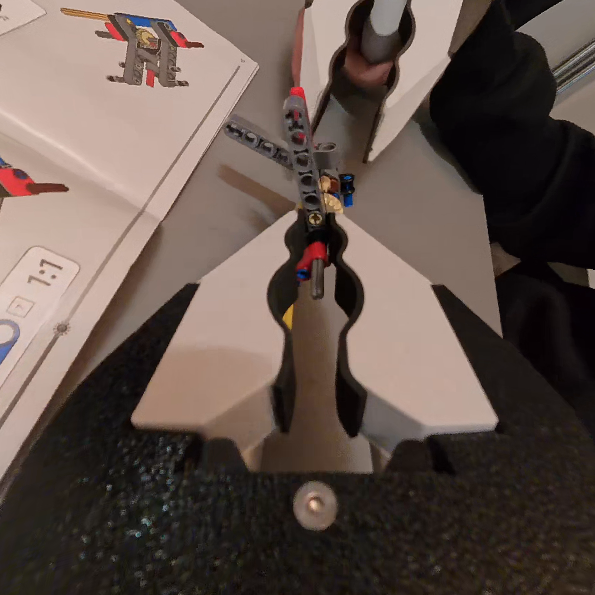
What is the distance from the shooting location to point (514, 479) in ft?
0.193

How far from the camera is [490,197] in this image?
347mm

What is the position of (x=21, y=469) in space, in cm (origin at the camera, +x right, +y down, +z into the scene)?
(-4.3, 2.6, 6.5)

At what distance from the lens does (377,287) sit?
3.74 inches

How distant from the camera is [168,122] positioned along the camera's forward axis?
0.169 meters

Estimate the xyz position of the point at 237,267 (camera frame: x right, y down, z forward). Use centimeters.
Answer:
(-1.6, -0.9, 10.4)

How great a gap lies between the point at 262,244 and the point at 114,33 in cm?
14.8

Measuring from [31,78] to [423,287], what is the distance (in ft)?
0.547

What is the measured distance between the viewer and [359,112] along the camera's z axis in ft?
0.879

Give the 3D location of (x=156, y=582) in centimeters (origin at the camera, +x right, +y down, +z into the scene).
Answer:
(-1.6, 3.3, 4.9)

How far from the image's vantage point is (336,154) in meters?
0.132

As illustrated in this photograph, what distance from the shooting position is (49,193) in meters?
0.117

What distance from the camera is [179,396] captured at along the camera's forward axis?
7.3cm

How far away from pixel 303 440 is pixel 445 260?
0.572 feet

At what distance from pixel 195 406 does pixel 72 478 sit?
0.065ft

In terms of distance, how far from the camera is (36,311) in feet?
0.350
